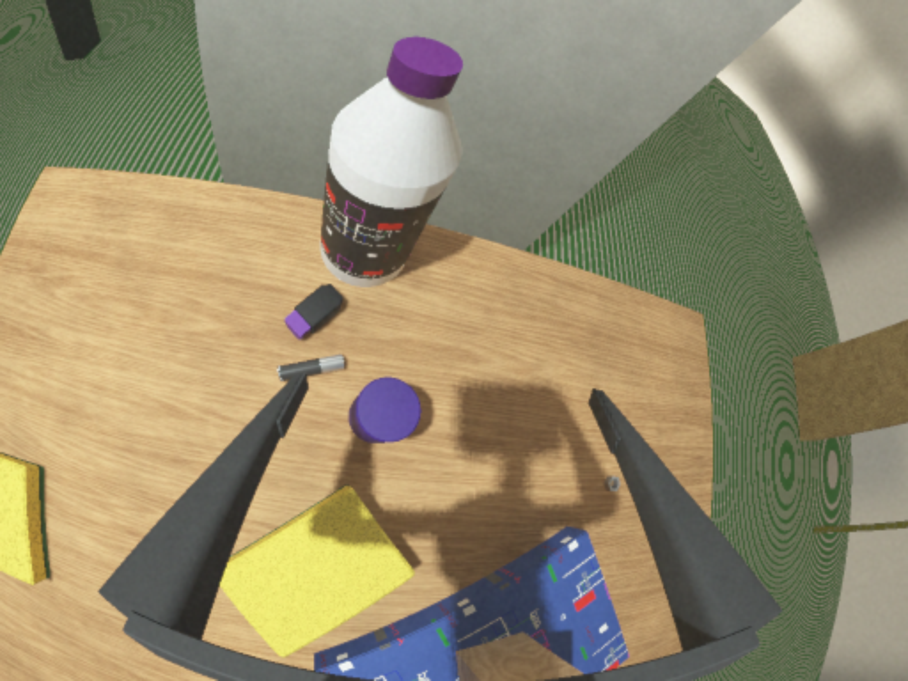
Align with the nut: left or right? right
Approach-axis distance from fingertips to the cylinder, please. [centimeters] 4.1
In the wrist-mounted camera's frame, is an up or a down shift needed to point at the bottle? up
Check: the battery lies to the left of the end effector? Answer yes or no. Yes
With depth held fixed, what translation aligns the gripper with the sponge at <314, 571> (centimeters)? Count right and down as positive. (-7.9, 12.2)
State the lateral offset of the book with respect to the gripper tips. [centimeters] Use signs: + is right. 3.1
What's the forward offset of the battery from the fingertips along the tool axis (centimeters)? 8.5
